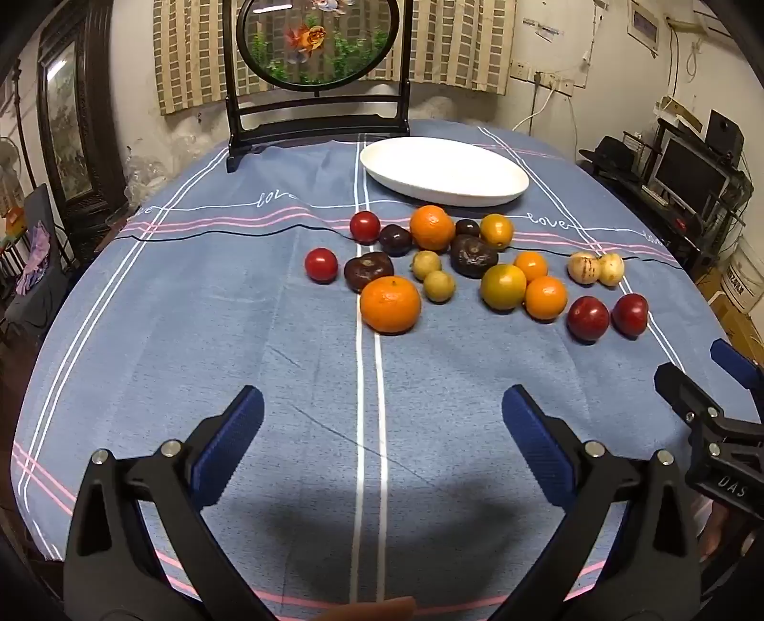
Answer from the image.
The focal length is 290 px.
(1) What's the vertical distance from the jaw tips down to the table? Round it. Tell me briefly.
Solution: The tips are 5 cm up.
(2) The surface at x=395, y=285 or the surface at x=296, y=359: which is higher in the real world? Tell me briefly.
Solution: The surface at x=395, y=285 is higher.
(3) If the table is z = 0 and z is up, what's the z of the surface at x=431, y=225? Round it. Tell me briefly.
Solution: It's 3 cm up.
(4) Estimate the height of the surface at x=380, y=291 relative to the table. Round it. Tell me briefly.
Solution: It's 3 cm up.
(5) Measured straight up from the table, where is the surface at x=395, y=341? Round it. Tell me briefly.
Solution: Its height is 0 cm.
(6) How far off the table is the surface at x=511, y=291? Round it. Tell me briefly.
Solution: It's 2 cm up.
